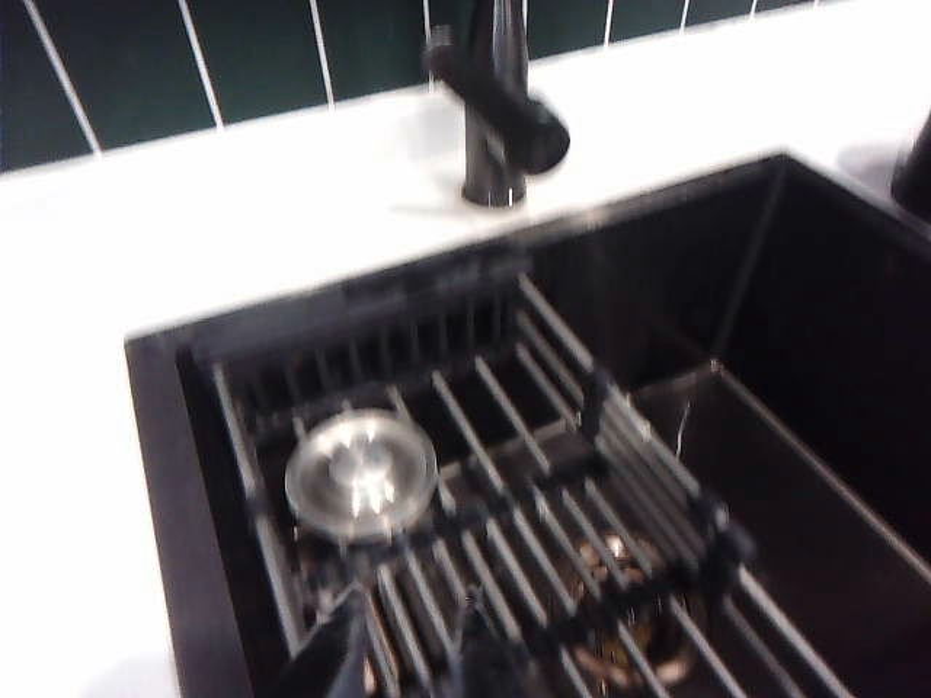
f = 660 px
Prompt: camera to the round steel drain plug at [360, 471] distance pls
Give it in centimetres.
Response: 37.5

Prompt: What's the actual width across the round steel drain plug at [360, 471]? Give it in centimetres.
Response: 8.7

Prompt: Could you estimate how far the black slatted rack at [553, 482] is from the camera? Give it in centimetres.
Response: 38.9

Prompt: Work out how far the round steel drain plug at [360, 471] is from the black slatted rack at [553, 482]. Give it in centimetres.
Response: 11.3

